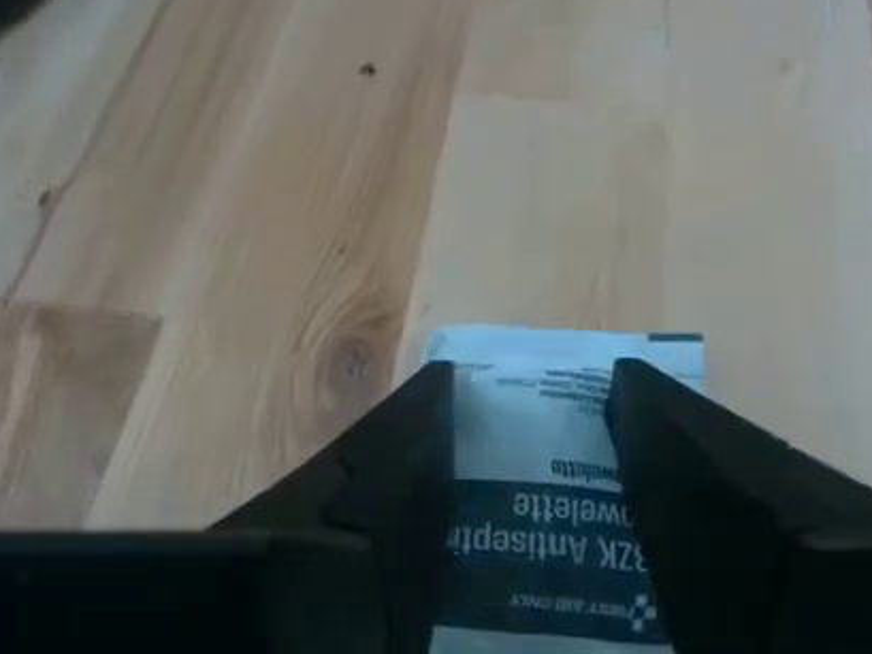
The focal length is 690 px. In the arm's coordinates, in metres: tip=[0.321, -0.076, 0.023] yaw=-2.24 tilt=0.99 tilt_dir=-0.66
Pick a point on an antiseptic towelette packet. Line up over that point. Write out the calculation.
Antiseptic towelette packet: pixel (534, 505)
Going straight down, the gripper lands at: (539, 397)
Error right in the picture ≈ -0.003 m
Error up in the picture ≈ -0.017 m
Picture right, in the arm's axes = (cos(yaw), sin(yaw)) = (cos(-2.24), sin(-2.24)) = (-0.620, -0.784)
Picture up, in the arm's axes = (-sin(yaw), cos(yaw)) = (0.784, -0.620)
Move = error right × picture right + error up × picture up = -0.003 × (-0.620, -0.784) + (-0.017) × (0.784, -0.620) = (-0.011, 0.013) m
Goal = tip + move = (0.321, -0.076) + (-0.011, 0.013) = (0.310, -0.063) m
Length of the move = √((-0.011)² + 0.013²) = 0.017 m
Already lined up (within 0.02 m)? 0.017 < 0.02, so yes
